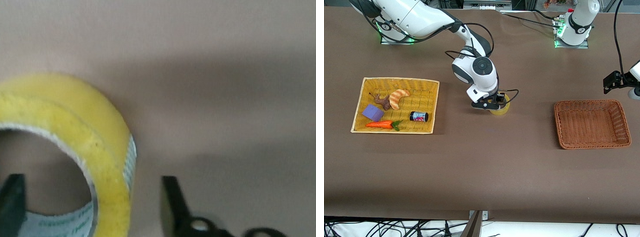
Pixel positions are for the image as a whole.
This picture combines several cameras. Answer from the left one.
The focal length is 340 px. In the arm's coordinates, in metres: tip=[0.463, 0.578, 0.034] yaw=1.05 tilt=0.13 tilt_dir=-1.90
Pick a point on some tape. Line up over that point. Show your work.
Tape: pixel (90, 121)
Going straight down, the gripper lands at: (95, 191)
Gap right in the image ≈ 0.000 m
Gap up in the image ≈ 0.039 m
Image right, in the arm's axes = (cos(yaw), sin(yaw)) = (cos(1.05), sin(1.05)) = (0.498, 0.867)
Image up, in the arm's axes = (-sin(yaw), cos(yaw)) = (-0.867, 0.498)
Move = gap right · image right + gap up · image up = 0.000 · (0.498, 0.867) + 0.039 · (-0.867, 0.498) = (-0.034, 0.019) m
Goal = tip + move = (0.463, 0.578) + (-0.034, 0.019) = (0.429, 0.597) m
Length of the move = √((-0.034)² + 0.019²) = 0.039 m
Lined up before moving (within 0.02 m)? 0.039 ≥ 0.02, so no
